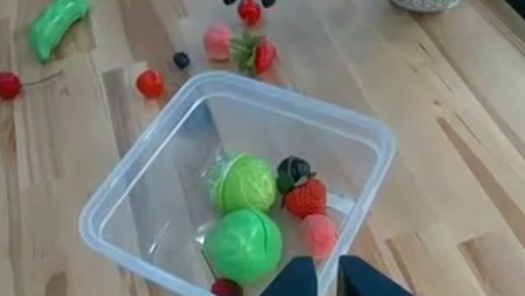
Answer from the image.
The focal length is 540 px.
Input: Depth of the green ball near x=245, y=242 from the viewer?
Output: Approximately 357 mm.
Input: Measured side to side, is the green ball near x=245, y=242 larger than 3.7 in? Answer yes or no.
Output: No.
